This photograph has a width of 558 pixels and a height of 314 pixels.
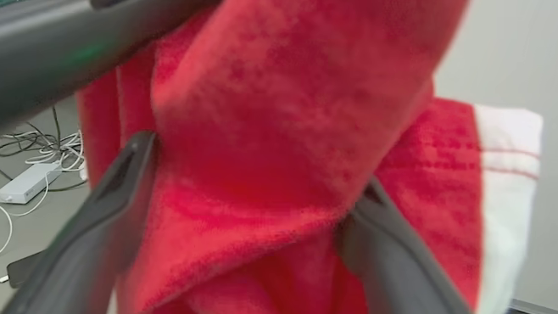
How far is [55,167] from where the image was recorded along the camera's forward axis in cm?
128.5

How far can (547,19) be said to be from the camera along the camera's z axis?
52.0cm

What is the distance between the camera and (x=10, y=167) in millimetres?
1328

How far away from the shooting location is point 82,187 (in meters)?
1.194

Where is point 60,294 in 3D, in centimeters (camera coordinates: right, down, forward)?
(-3.3, 2.1, 6.1)

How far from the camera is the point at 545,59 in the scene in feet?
1.771

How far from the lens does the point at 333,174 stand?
0.085 meters

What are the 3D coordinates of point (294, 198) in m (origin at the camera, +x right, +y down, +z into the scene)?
(0.003, 0.009, 0.089)

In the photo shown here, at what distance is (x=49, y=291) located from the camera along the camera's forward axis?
0.061 meters

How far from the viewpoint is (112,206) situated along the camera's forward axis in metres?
0.080

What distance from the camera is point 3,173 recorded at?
50.74 inches
